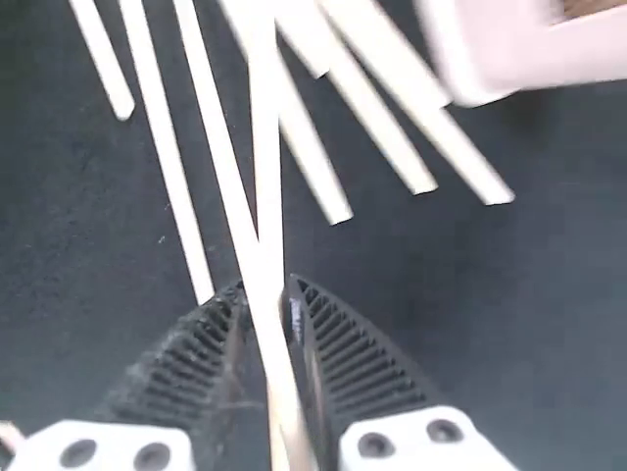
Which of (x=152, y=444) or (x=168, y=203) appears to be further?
(x=168, y=203)

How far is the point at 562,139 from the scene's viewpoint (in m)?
0.218

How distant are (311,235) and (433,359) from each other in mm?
94

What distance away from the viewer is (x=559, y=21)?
0.486 ft

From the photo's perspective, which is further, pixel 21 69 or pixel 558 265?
pixel 558 265

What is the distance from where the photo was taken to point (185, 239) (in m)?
0.181

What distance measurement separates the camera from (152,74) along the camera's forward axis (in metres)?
0.164

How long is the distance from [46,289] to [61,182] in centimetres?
4.2

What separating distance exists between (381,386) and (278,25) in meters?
0.142

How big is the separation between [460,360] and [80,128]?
20.4 cm

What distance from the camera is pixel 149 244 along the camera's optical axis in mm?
178

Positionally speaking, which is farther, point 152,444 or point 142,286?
point 142,286

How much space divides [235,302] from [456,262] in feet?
0.441

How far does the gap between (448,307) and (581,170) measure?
9.7 cm

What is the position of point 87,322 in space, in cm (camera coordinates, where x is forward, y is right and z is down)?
(17.8, -9.4, 3.5)

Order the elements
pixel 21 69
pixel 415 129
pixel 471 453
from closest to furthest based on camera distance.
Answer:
pixel 471 453
pixel 21 69
pixel 415 129

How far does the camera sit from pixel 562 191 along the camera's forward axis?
8.86 inches

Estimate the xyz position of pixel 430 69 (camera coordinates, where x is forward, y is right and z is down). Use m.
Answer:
(0.192, 0.046, -0.072)

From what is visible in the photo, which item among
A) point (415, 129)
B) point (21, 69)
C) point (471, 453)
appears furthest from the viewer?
point (415, 129)

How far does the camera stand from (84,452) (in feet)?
0.239

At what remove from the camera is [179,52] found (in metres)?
0.165

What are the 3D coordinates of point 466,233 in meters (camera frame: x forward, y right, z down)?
(0.217, 0.070, -0.001)

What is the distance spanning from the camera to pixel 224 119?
0.174 m
